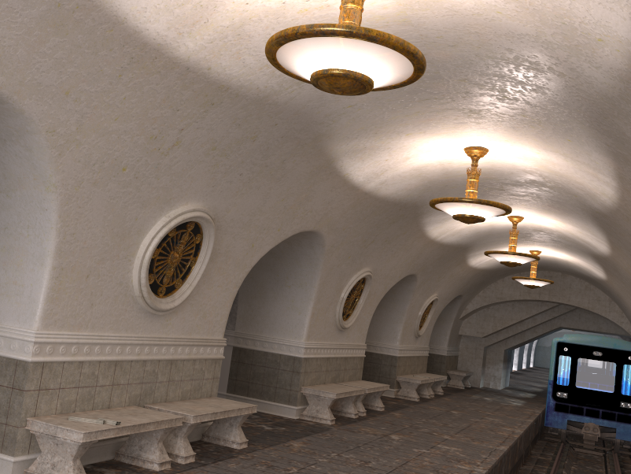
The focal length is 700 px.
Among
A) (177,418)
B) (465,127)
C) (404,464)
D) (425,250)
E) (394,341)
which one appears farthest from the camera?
(394,341)

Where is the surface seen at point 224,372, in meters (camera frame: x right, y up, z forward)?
(-1.54, -2.29, 11.74)

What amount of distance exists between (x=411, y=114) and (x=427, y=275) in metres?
9.13

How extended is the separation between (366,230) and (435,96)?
4463 mm

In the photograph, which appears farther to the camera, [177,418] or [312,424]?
[312,424]

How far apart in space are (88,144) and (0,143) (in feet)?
2.17

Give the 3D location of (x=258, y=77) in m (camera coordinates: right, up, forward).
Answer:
(-0.50, 1.39, 6.08)

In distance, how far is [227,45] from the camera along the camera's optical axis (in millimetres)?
5473

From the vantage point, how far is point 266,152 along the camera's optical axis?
24.3ft

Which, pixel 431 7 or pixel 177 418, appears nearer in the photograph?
pixel 431 7

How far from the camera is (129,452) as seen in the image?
6796mm

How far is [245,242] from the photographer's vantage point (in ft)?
27.9

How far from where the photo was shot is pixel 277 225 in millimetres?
8938

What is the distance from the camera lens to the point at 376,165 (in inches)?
359

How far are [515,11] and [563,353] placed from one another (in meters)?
14.6

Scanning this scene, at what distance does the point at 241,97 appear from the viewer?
6266 mm

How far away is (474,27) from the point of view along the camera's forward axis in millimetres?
5311

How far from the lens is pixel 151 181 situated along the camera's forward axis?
641 centimetres

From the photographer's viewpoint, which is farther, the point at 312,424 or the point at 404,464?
the point at 312,424

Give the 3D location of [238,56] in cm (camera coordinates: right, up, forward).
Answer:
(-63, 147, 566)

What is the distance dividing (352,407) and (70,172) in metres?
8.01

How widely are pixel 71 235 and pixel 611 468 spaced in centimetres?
1519

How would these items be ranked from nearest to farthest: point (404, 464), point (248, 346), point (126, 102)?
point (126, 102) → point (404, 464) → point (248, 346)
